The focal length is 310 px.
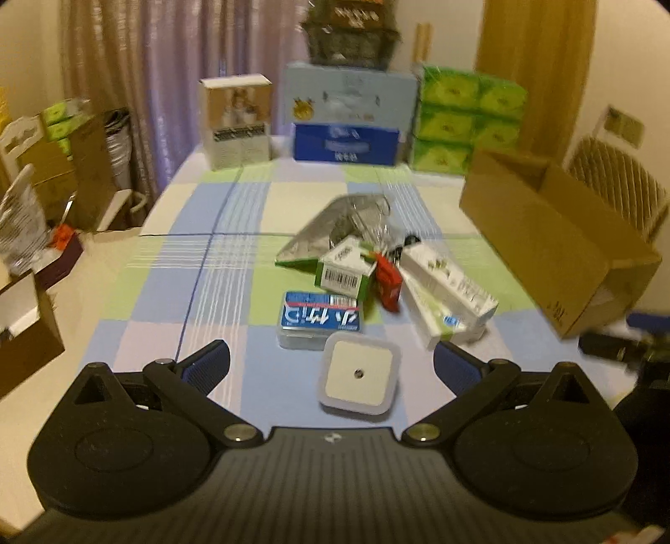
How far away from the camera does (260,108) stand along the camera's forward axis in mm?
559

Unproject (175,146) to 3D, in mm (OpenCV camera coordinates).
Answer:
(-849, -654, 1448)

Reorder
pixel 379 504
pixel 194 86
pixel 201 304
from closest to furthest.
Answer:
pixel 379 504, pixel 201 304, pixel 194 86

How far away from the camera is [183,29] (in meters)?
1.064

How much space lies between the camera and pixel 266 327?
32.3 centimetres

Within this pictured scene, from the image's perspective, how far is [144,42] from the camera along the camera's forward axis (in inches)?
40.56

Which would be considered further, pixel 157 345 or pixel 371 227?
pixel 371 227

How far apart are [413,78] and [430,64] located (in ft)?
0.170

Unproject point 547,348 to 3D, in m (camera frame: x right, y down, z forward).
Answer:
(0.270, 0.102, 0.315)

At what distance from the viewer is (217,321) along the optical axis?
0.323 meters

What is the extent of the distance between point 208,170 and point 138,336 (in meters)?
0.421

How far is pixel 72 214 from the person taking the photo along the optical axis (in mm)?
822

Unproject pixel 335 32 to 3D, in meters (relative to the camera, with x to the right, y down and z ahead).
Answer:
(0.006, -0.450, 0.476)

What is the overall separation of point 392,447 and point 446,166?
0.709 meters

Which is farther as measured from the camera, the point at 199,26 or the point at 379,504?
the point at 199,26

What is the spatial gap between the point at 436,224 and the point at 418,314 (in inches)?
9.32

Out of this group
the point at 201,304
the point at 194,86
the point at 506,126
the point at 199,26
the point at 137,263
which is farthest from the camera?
the point at 194,86

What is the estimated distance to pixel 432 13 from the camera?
2.728 feet

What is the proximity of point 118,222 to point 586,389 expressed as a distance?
1475mm

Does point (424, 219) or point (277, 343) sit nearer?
point (277, 343)

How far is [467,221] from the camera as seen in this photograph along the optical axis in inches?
20.82

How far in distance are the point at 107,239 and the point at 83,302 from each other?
0.280 metres

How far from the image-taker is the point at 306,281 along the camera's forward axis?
15.13 inches
